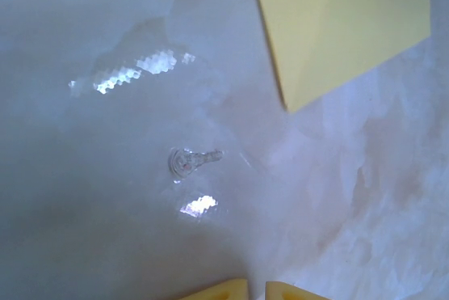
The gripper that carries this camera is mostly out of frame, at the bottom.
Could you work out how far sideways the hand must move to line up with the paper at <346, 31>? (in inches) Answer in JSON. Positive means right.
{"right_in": 1.2}
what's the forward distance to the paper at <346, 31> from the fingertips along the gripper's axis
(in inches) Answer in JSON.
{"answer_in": 1.8}
